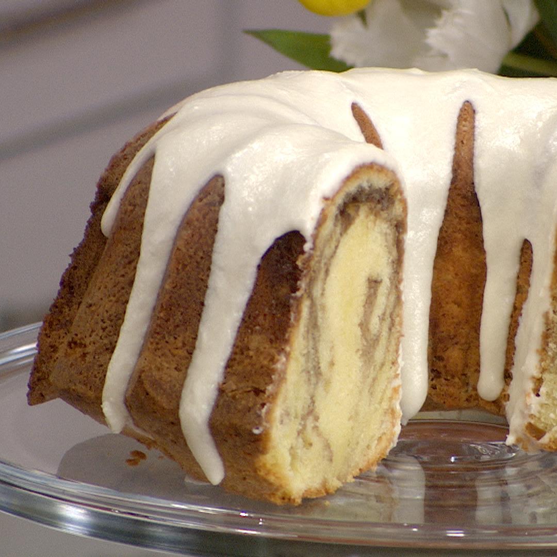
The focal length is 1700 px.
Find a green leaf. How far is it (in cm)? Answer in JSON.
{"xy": [301, 48], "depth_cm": 63.4}
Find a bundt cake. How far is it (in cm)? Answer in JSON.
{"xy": [445, 283], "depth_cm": 55.8}
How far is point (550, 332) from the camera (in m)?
0.538
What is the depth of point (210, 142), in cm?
50.1
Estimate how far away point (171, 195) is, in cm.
49.5
